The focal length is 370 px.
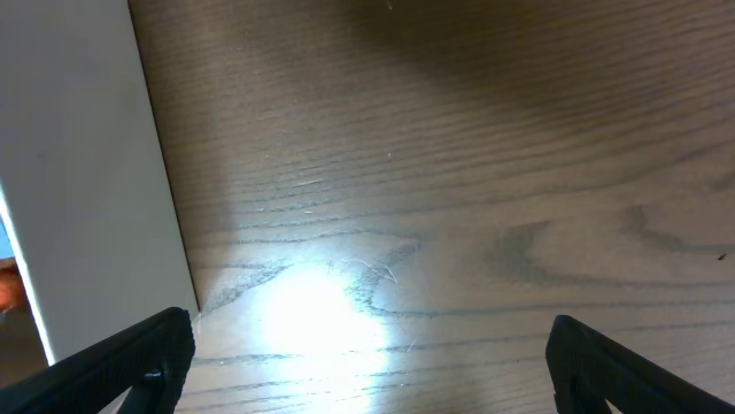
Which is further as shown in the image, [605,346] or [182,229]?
[182,229]

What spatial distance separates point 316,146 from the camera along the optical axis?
0.704 feet

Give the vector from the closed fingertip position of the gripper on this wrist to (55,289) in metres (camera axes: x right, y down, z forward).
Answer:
(-0.113, -0.004, 0.041)

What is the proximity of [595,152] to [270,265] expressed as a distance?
0.203 meters

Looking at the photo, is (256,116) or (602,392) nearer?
(602,392)

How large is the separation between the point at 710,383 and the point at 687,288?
0.072 m

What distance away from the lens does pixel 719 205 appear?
220 millimetres

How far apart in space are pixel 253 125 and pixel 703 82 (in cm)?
25.3

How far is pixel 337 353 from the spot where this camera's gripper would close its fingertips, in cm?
16.0

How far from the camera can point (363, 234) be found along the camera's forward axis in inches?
8.86

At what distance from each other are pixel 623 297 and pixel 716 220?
0.228ft

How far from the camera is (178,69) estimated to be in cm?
20.6

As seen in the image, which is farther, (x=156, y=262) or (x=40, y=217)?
(x=156, y=262)

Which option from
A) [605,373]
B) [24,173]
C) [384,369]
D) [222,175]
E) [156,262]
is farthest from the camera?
[384,369]

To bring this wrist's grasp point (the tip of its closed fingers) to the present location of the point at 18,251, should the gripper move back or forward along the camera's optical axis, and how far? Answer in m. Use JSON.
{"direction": "forward", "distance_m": 0.028}

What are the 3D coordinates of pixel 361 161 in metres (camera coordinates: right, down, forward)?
(-0.002, -0.025, 0.216)

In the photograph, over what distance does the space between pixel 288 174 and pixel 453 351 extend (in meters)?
0.153

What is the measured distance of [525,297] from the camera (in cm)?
23.3

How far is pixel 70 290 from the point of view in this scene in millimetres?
142

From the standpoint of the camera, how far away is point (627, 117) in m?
0.210

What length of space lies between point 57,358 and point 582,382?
0.552 feet

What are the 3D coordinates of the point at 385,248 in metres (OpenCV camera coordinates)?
(0.013, 0.026, 0.227)

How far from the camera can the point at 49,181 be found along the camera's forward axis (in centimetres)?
13.7

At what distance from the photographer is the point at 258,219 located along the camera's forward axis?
224mm

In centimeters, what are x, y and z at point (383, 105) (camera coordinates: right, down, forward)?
(1.1, -5.6, 21.0)

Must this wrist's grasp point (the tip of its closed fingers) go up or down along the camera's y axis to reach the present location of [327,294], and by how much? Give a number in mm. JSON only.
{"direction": "down", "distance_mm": 21}

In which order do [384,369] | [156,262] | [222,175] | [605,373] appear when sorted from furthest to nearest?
[384,369] → [222,175] → [156,262] → [605,373]
